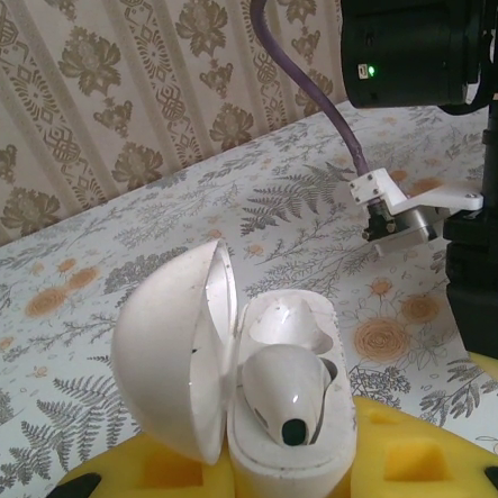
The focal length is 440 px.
Of the earbud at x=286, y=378 and the lid, the smaller one in real life is the earbud.
Horizontal move in the image needed to bring the charging case at x=183, y=344 to the earbud: right.
The side of the image the earbud must move toward to reach the lid is the left.
